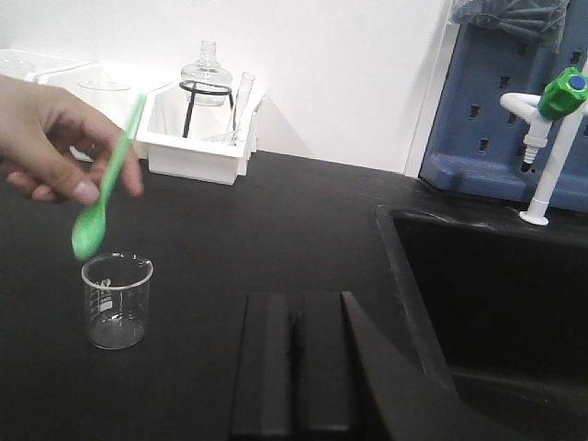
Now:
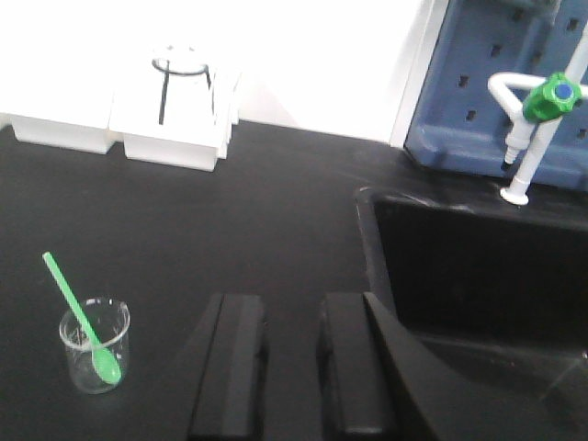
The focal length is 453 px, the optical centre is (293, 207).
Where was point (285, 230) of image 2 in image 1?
[305, 233]
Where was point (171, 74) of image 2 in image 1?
[197, 93]
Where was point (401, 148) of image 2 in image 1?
[415, 177]
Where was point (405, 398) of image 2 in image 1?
on the gripper
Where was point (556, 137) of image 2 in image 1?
[568, 166]
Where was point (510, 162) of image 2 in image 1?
[529, 161]
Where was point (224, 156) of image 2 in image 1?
[244, 173]
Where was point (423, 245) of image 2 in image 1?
[444, 266]
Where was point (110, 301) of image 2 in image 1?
[134, 256]
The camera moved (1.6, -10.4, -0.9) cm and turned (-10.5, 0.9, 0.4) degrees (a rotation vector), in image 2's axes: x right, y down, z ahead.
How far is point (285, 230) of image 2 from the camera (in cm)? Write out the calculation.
Same point in image 1: (305, 233)
Lens distortion: small
With the camera's turn undone = (305, 233) rotated by (10.5, -0.9, -0.4) degrees = (298, 150)
Parallax in y = 150 - 230 = -80 px
Pixels from centre = 150 - 207 = -57 px
Depth = (focal length × move down - pixels from centre × move ahead) / parallax = (453 × (-10.4) - (-57) × (-0.9)) / (-80) = (-4711.2 - 51.3) / (-80) = -4762.5 / (-80) = 59.5 cm
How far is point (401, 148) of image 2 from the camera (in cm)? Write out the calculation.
Same point in image 1: (415, 177)
Lens distortion: small
With the camera's turn undone = (415, 177) rotated by (10.5, -0.9, -0.4) degrees = (410, 91)
Parallax in y = 91 - 148 = -57 px
Pixels from centre = 91 - 207 = -116 px
Depth = (focal length × move down - pixels from centre × move ahead) / parallax = (453 × (-10.4) - (-116) × (-0.9)) / (-57) = (-4711.2 - 104.4) / (-57) = -4815.6 / (-57) = 84.5 cm
